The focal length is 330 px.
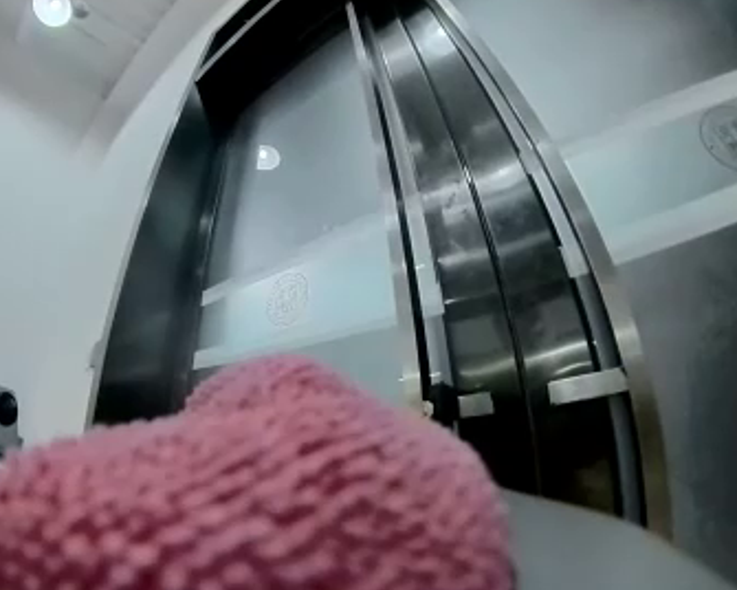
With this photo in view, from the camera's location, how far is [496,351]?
44.6 cm

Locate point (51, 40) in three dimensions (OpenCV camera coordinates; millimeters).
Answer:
(-4081, -3437, 2488)

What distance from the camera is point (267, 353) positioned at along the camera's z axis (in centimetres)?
69.9

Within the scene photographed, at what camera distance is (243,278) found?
83.3 cm

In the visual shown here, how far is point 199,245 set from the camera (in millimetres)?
1026

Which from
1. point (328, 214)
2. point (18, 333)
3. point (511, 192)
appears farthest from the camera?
point (18, 333)

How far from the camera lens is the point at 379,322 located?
577 mm

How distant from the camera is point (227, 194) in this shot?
1.047m

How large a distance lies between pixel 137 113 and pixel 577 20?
4.204 m

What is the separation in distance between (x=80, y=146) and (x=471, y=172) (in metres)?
4.830

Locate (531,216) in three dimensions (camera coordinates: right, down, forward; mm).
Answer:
(247, -115, 479)

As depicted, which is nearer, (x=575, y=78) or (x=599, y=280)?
(x=599, y=280)

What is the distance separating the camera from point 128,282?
808mm

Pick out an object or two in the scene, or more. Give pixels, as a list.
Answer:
- cloth (251,580)

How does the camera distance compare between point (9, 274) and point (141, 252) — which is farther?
point (9, 274)

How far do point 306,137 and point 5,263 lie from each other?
11.870 ft

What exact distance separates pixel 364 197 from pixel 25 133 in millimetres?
4661

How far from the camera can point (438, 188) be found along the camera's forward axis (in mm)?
582
